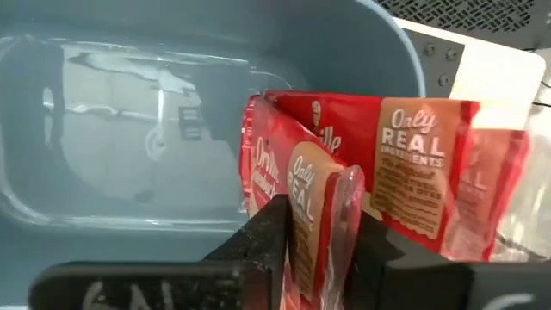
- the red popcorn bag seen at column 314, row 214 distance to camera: 0.079 m
